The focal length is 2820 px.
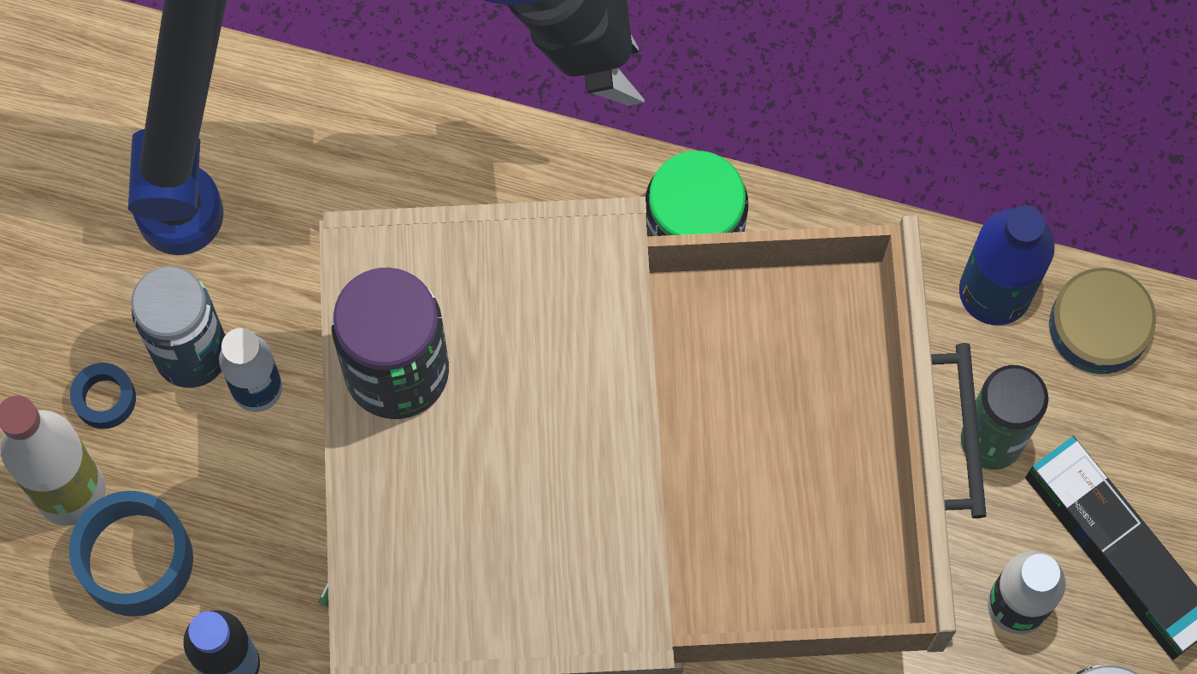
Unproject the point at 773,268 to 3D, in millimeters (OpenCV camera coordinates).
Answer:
(135, -53, 2177)

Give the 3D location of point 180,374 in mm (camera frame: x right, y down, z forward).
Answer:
(-343, 31, 2314)

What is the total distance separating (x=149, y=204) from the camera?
7.510 feet

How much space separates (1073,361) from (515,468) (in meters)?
0.564

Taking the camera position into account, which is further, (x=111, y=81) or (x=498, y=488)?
(x=111, y=81)

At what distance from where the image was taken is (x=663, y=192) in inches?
90.80

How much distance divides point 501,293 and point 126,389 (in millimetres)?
422

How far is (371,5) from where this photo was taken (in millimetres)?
3332

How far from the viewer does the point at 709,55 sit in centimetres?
331.6

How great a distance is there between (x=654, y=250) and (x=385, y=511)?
0.291 meters

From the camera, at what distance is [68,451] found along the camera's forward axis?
7.179ft

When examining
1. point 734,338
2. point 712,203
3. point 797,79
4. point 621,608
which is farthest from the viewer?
point 797,79

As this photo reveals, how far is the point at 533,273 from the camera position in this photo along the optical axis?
2.078 m

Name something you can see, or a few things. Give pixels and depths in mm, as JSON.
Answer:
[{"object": "bottle", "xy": [250, 370], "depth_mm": 2261}]

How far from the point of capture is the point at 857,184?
3.269m

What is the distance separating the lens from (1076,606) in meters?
2.308

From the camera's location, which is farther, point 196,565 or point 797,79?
point 797,79

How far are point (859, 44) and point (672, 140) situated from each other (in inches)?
9.97
